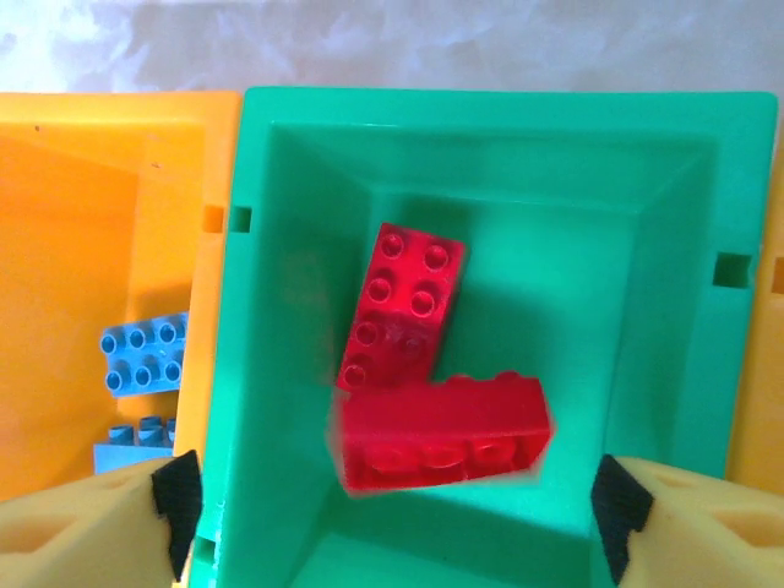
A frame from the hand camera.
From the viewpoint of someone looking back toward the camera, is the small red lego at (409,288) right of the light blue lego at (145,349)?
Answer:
No
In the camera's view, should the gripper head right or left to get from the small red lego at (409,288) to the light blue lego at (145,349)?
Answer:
Left
